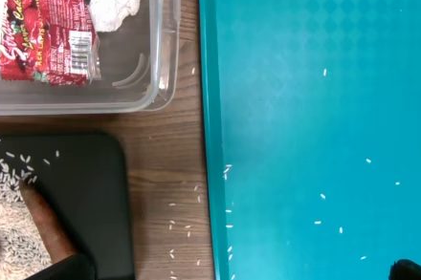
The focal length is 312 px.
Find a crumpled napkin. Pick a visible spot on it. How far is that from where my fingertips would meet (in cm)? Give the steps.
Where the fingertips would meet: at (239, 271), depth ≈ 9.5 cm
Crumpled napkin: at (117, 6), depth ≈ 25.1 cm
Forward = object depth - fingertip depth = 25.1 - 9.5 = 15.6 cm
Right of the fingertips ≈ -10.1 cm
Down from the fingertips ≈ -16.0 cm
Straight-line distance = √(forward² + right² + down²) = √(15.6² + (-10.1)² + (-16.0)²) = 24.5 cm
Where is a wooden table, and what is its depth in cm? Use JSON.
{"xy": [174, 227], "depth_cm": 31.9}
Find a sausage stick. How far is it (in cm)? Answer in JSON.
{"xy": [48, 227], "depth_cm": 28.1}
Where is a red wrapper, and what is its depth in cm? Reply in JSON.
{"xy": [40, 36], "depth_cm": 23.6}
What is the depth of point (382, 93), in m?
0.324
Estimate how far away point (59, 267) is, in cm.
8.1
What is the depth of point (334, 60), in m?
0.309
